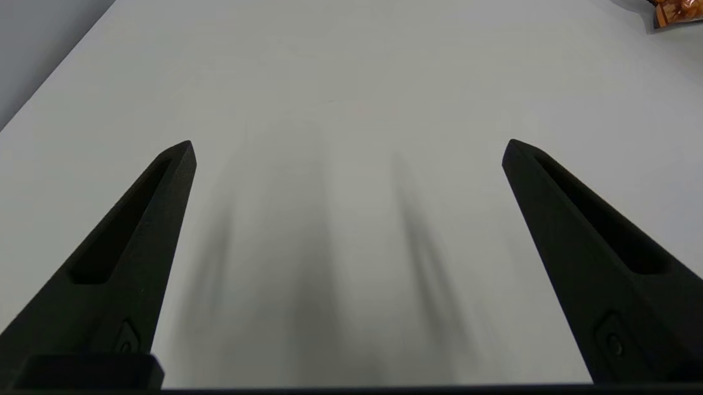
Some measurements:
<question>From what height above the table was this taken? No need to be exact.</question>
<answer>178 mm</answer>
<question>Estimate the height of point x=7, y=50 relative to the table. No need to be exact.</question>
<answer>36 mm</answer>
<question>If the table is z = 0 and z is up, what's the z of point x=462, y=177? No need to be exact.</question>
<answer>0 mm</answer>
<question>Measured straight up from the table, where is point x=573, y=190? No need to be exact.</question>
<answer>106 mm</answer>
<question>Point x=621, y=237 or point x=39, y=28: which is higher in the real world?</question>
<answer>Point x=621, y=237</answer>
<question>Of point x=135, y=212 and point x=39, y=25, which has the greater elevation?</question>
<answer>Point x=135, y=212</answer>
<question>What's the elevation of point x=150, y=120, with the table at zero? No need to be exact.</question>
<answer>0 mm</answer>
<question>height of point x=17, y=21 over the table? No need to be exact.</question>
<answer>48 mm</answer>
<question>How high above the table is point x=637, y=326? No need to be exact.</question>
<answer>108 mm</answer>
